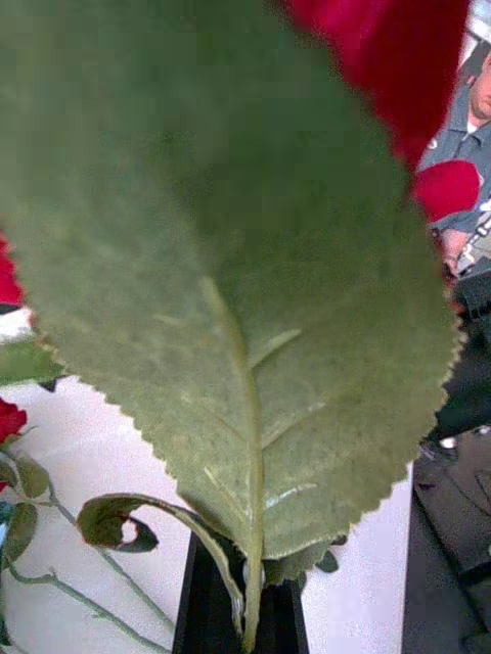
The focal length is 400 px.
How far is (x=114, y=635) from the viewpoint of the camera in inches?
15.14

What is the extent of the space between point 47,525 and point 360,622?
42.5cm

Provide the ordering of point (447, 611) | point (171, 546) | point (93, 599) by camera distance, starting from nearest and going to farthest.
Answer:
1. point (93, 599)
2. point (171, 546)
3. point (447, 611)

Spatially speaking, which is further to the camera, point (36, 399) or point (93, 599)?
point (36, 399)

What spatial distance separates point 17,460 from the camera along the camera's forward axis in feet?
1.49

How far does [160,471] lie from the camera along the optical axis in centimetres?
54.1

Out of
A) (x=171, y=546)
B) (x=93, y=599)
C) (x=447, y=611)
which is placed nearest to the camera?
(x=93, y=599)

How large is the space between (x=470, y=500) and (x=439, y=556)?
655 mm

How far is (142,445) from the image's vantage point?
557 mm

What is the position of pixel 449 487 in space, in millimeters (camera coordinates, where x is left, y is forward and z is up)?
(-1216, 2344, -950)

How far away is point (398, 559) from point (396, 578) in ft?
0.12

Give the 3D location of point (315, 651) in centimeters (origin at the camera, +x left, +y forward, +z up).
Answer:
(-8.6, 47.4, -38.9)

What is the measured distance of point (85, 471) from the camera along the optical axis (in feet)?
1.59

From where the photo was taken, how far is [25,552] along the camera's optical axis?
0.40 meters

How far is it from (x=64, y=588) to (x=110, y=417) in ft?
0.71

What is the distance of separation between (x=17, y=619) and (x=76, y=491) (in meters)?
0.13

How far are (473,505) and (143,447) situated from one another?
8.168 ft

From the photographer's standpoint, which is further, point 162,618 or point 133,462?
point 133,462

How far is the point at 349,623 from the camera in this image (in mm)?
522

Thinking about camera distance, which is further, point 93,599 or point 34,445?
point 34,445

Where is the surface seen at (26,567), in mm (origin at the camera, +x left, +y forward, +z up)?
(211, 386, -235)

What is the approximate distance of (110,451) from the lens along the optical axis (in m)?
0.52

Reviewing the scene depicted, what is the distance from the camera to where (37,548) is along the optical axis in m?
0.40
